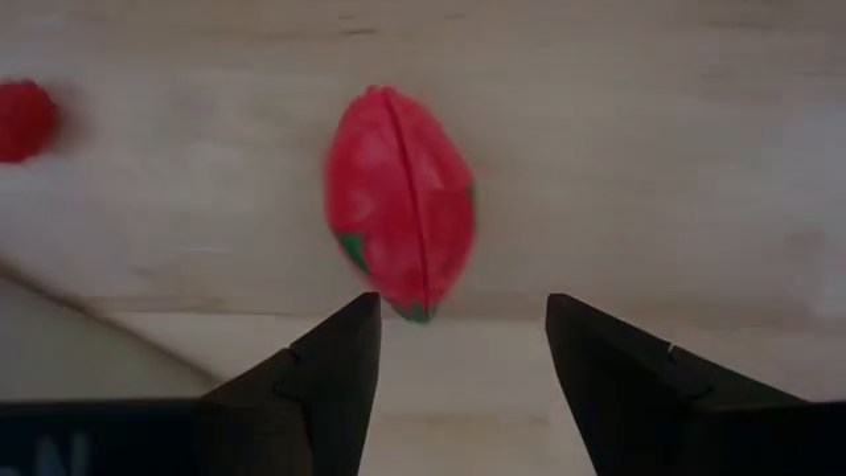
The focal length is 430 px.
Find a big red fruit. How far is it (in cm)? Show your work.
Position in the image: (399, 198)
Edges: (338, 127), (461, 268)
Span in the image = √((461 − 338)² + (268 − 127)²) = 187 px
Real span ≈ 5.7 cm
Depth = focal length × real span ÷ span in the image = 430 × 5.7 ÷ 187 = 13.1 cm
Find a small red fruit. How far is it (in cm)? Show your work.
Position in the image: (24, 119)
Edges: (31, 81), (31, 158)
Span in the image = 158 − 81 = 77 px
Real span ≈ 2.5 cm
Depth = focal length × real span ÷ span in the image = 430 × 2.5 ÷ 77 = 14.0 cm
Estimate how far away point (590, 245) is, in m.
0.181
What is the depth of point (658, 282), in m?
0.189
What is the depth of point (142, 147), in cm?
15.3
